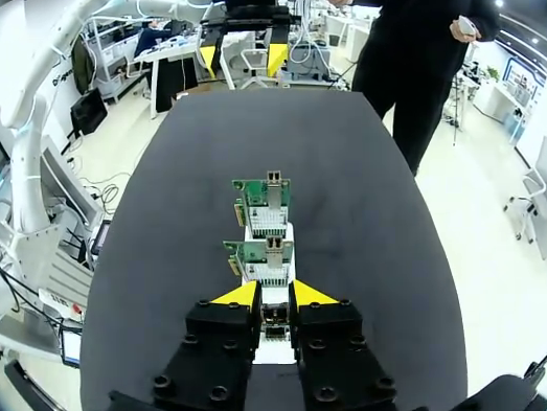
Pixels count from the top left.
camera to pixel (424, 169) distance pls Around 1537 millimetres.
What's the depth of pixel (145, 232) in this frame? 371 millimetres or so.
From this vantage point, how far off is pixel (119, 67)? Maybe 2472 millimetres.
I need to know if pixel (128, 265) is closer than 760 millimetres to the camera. Yep.
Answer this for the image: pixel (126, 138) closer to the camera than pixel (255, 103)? Nope.
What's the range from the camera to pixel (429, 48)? The camera is 475 millimetres from pixel (429, 48).
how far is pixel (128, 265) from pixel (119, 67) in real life Approximately 3967 millimetres.
